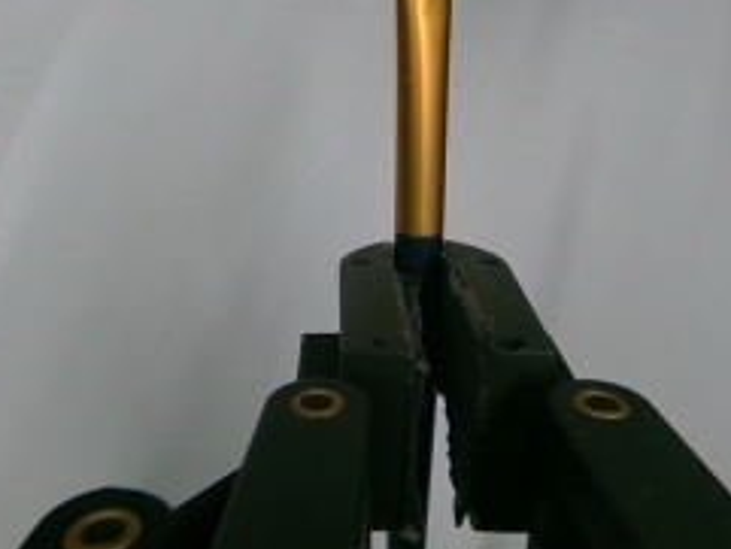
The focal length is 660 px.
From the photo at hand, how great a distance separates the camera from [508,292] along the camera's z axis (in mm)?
90

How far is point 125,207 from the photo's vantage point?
21.7 centimetres

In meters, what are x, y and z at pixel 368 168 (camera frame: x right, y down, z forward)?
(0.001, -0.036, 0.225)

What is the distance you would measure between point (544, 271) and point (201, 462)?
4.80 inches

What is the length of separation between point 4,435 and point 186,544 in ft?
0.527

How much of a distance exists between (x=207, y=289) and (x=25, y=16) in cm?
12.9

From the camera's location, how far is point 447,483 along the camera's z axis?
0.193 meters

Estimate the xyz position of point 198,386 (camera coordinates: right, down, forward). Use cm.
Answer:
(-5.1, 3.4, 20.0)

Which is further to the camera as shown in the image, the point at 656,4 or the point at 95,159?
the point at 656,4

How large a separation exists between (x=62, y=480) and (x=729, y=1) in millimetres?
290

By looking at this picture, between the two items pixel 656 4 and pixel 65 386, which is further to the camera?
pixel 656 4

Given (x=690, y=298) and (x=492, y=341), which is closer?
(x=492, y=341)

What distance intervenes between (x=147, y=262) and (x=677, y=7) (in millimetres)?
219

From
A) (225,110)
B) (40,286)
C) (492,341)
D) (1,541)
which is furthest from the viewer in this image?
(225,110)

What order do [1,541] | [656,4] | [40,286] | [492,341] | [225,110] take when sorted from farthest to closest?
[656,4] > [225,110] > [40,286] > [1,541] > [492,341]

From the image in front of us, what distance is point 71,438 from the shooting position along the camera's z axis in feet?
0.635

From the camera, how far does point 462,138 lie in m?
0.230

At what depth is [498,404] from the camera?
77 mm

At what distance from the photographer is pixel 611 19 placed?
0.248 meters

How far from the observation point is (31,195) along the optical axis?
21.7 cm

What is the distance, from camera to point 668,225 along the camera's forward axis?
22.2 centimetres

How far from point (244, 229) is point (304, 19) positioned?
86 millimetres

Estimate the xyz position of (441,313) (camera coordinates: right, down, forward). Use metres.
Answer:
(0.011, 0.006, 0.096)
